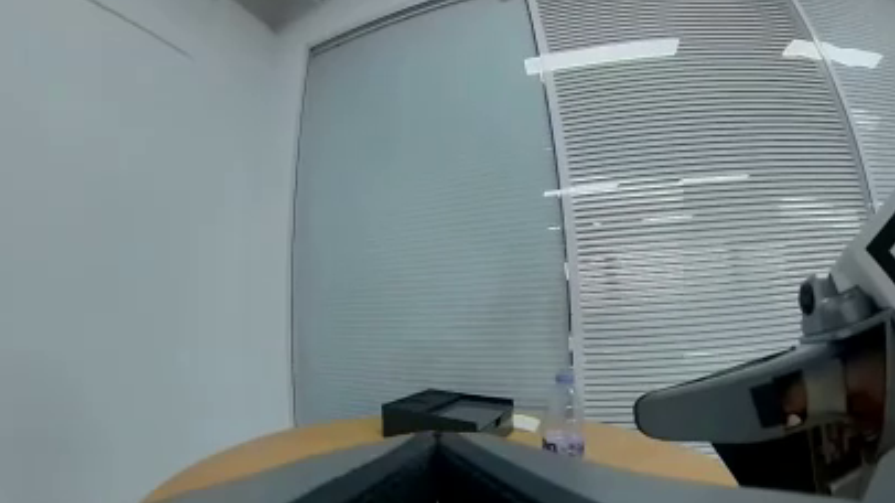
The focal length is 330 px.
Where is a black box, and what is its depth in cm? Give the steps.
Pixel: (415, 409)
Opposite edges: (382, 413), (512, 410)
Apparent span = sqrt((512 - 382)^2 + (413 - 410)^2) = 130 px
Actual span ≈ 31.1 cm
Depth = focal length * actual span / apparent span = 330 * 31.1 / 130 = 78.9 cm
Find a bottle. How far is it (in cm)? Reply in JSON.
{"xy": [561, 433], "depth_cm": 49.1}
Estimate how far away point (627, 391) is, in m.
0.87
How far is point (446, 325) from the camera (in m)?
1.09
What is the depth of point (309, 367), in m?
1.28
